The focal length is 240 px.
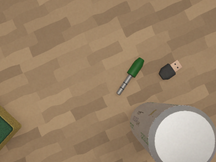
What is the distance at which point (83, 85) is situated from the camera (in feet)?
1.016

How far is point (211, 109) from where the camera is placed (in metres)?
0.311

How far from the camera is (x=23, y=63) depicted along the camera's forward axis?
1.018ft

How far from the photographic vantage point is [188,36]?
31.7 cm

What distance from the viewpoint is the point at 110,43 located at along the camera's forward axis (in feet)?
1.031

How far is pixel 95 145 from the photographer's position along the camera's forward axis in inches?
11.98

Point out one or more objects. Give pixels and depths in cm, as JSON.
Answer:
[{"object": "plug", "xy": [131, 74], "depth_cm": 29.9}, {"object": "can", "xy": [175, 136], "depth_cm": 17.4}]

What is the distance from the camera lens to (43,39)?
1.027ft
